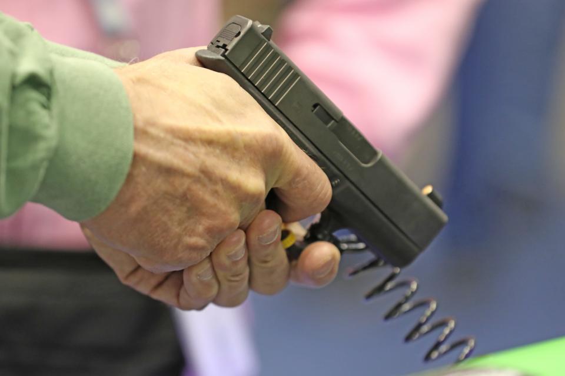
The green jacket cuff at pixel (86,139) is at a depth of 47.7 centimeters.
Between the black pistol at pixel (331,148) and the spot at (54,254), the one lying at greater depth is the spot at (54,254).
The range from the camera to the spot at (83,322) is 76.6 centimeters.
Measured point to point, the green jacket cuff at pixel (86,139) and the spot at (199,192) are 6.7 centimeters apart.
The estimated depth of the spot at (199,192) from the camera is 51.1 centimeters.
In camera coordinates, the spot at (71,121) has a depth of 47.5 centimeters.
The vector from the spot at (83,322) to the black pistol at pixel (331,148) has a length of 30.0 centimeters.
